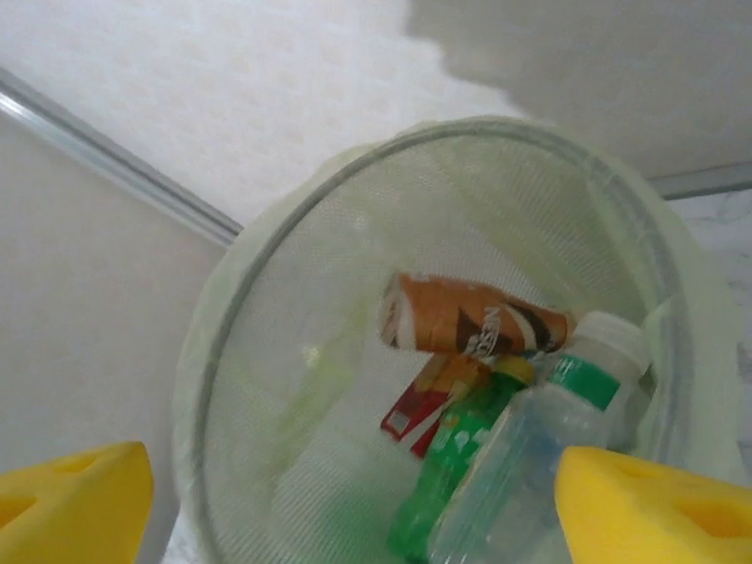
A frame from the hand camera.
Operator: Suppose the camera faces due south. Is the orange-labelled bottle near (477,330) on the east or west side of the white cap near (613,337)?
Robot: east
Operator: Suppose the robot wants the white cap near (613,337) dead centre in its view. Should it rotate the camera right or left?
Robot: right
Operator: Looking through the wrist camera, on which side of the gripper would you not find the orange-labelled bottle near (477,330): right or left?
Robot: left
